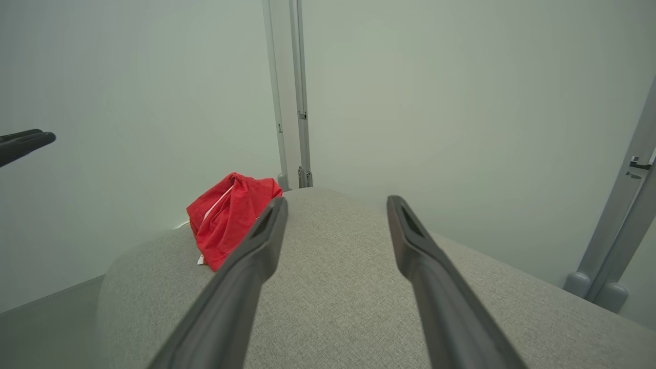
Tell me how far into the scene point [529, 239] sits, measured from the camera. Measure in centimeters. Point [529, 239] sits about 55.2 cm away.
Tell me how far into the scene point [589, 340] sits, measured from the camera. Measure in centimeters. Point [589, 340] sits about 23.9 cm away.
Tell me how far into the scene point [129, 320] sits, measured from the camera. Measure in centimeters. Point [129, 320] sits about 29.4 cm away.
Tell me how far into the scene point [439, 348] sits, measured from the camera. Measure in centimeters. Point [439, 348] sits about 5.9 cm away.
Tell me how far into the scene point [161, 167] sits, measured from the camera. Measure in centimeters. Point [161, 167] sits about 70.8 cm away.
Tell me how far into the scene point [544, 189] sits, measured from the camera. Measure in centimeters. Point [544, 189] sits about 50.6 cm away.
